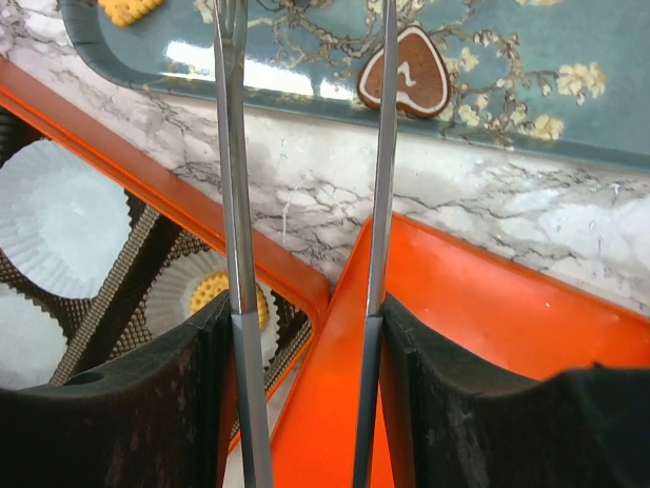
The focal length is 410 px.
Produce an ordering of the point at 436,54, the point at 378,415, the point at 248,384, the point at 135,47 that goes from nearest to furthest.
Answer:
the point at 248,384, the point at 436,54, the point at 135,47, the point at 378,415

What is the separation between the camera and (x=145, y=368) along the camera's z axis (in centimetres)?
8.1

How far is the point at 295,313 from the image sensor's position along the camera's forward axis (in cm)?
23.2

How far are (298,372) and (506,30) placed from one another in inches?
9.24

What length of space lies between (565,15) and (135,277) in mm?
275

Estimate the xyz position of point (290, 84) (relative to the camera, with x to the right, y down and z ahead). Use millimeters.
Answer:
(-20, -91, 237)

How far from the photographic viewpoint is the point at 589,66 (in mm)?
218

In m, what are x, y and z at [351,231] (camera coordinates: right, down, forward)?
(0.016, -0.008, 0.254)

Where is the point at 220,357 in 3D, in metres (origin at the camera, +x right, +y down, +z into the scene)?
(-0.028, 0.031, 0.111)

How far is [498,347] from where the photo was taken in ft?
0.835

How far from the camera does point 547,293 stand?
24.6 centimetres

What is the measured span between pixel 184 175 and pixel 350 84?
4.54 inches

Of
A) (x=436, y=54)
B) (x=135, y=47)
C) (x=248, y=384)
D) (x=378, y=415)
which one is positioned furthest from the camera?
(x=378, y=415)

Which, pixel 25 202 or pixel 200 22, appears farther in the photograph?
pixel 25 202

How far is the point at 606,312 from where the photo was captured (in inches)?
9.61

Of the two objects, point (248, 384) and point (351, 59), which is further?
point (351, 59)

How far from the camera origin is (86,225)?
267 mm

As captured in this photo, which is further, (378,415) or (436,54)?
(378,415)

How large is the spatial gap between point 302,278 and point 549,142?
0.512ft

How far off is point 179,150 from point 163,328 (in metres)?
0.110

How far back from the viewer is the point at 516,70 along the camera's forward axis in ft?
0.730

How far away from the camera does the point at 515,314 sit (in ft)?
0.820

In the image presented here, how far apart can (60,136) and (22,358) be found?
0.181m
